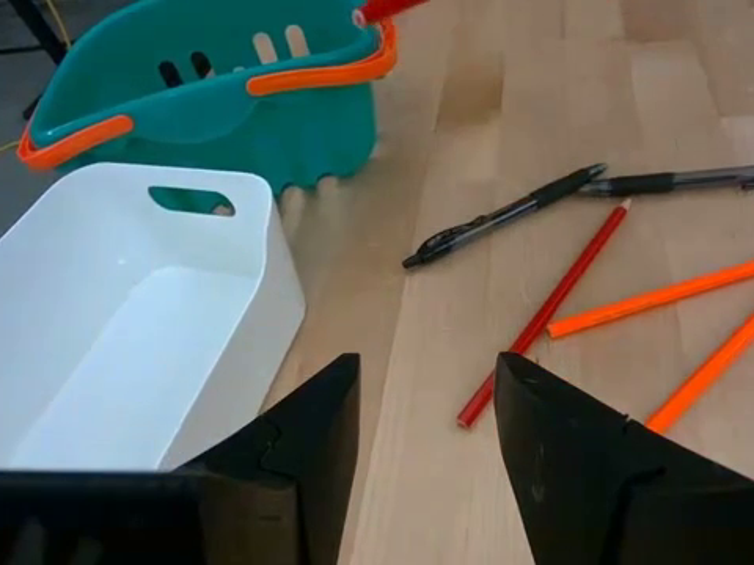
Facing the camera, which way do I nudge the orange pencil located at [706, 375] so it gets nearer the red pencil located at [468, 415], my right or left? Right
Suppose the red pencil located at [468, 415] gets packed so it sits right over the orange pencil located at [706, 375]. In the photo, does the red pencil located at [468, 415] move left or right? Right
